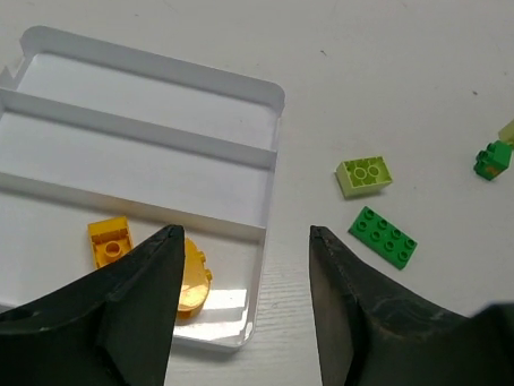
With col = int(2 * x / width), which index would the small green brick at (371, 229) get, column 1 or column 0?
Column 1
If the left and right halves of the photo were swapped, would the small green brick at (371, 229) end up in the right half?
No
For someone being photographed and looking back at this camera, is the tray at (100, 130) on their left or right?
Right
